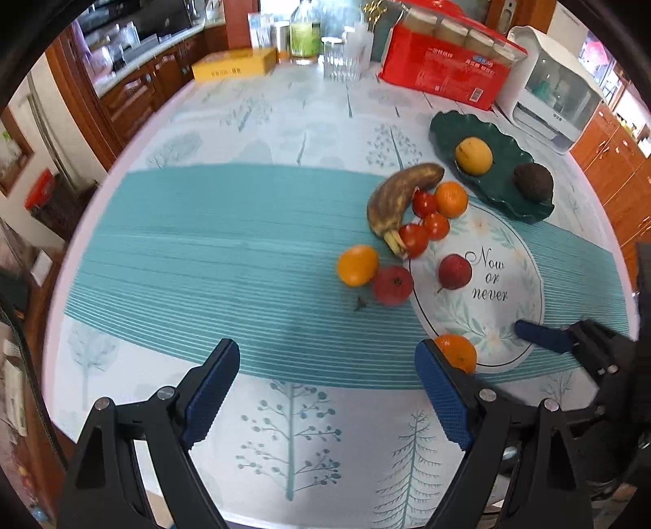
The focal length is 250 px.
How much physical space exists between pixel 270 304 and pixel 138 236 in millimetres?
184

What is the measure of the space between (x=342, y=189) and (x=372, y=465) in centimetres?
26.9

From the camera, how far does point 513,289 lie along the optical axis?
0.736 feet

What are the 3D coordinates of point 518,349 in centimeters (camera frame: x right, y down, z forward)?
(20.5, 7.8, 19.7)

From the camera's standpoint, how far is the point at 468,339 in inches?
7.92

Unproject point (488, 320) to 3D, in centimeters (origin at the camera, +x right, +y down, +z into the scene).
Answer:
(16.5, 4.4, 20.9)

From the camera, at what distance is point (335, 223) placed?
24.3 cm

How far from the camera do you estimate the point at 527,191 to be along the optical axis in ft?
0.869

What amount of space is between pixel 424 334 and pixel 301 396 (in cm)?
11.7

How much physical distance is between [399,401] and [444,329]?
7.6cm

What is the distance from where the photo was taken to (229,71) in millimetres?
385

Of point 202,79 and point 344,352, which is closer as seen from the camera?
point 344,352

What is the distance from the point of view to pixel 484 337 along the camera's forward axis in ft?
0.663

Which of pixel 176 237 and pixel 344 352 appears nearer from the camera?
pixel 344 352

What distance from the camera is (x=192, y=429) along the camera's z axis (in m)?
0.061

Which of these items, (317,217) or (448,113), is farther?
(448,113)

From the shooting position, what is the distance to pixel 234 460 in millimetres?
152
